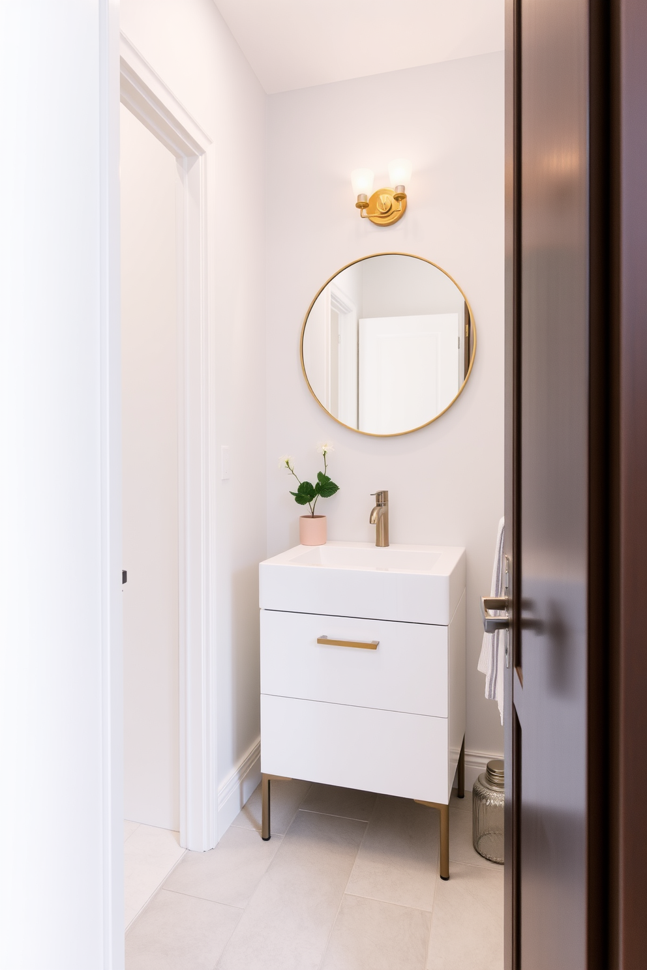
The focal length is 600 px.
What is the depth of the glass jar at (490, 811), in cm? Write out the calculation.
Endpoints: (492, 759), (492, 861)
Actual size: about 31.2 cm
Size in the image = 861 - 759 = 102 px
Depth = focal length * actual size / size in the image = 600 * 31.2 / 102 = 183.5 cm
